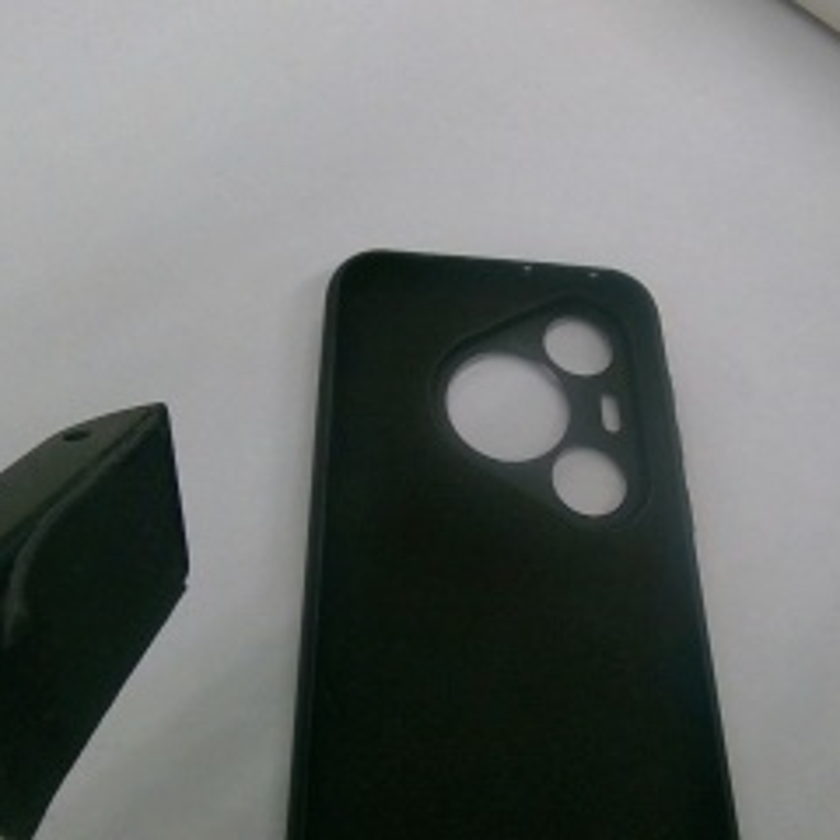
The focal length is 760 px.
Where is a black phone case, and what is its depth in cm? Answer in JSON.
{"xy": [509, 708], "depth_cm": 14.4}
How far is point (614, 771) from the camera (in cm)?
14.1
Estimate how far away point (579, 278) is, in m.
0.20
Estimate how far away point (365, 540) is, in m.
0.16
